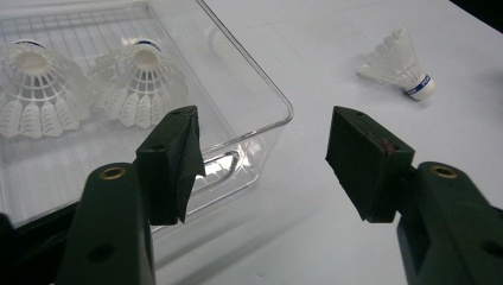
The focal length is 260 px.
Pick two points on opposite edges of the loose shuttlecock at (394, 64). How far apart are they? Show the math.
Physical size ≈ 8.2 cm
Endpoints: (376, 46), (427, 96)
Apparent size = √((427 − 376)² + (96 − 46)²) = 71 px
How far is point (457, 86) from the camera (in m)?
0.326
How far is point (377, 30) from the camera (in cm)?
36.9
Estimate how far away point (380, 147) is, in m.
0.081
